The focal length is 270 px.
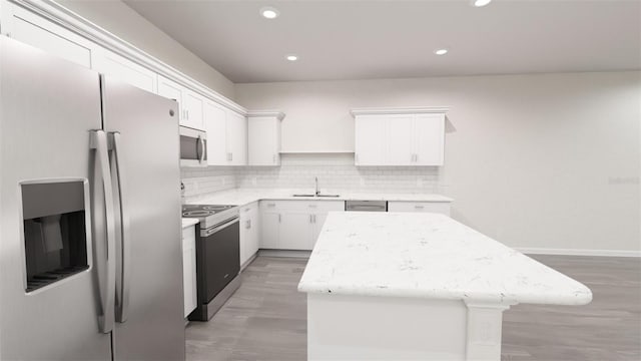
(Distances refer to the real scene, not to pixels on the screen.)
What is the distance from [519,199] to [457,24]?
121 inches

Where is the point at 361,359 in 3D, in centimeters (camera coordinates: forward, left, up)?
(99, -15, -65)

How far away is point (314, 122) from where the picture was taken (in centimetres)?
464

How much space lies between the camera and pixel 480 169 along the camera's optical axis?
4430mm

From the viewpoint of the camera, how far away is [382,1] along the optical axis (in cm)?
238

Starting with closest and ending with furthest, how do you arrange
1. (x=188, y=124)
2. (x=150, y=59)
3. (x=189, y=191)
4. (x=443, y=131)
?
(x=150, y=59) → (x=188, y=124) → (x=189, y=191) → (x=443, y=131)

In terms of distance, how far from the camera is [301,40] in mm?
3092

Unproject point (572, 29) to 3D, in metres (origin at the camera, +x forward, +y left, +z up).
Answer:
(2.89, -2.66, 1.59)

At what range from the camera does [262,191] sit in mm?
4691

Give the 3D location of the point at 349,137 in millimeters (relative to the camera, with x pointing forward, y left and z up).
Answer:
(4590, -478, 713)

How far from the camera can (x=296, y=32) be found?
9.55 ft

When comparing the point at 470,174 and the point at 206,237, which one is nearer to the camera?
the point at 206,237

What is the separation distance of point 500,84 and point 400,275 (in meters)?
4.59

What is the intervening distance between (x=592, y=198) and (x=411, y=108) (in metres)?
3.18

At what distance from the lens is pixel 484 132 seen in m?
4.39

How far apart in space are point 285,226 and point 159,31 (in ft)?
9.14

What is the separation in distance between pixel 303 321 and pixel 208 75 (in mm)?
3400

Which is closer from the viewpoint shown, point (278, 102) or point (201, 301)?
point (201, 301)

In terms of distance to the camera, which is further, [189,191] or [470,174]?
[470,174]

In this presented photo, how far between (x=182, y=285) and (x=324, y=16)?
8.38 ft

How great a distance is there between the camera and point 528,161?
4352 millimetres

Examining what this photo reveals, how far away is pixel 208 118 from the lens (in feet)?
10.7

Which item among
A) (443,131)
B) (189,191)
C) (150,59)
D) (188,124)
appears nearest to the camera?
(150,59)
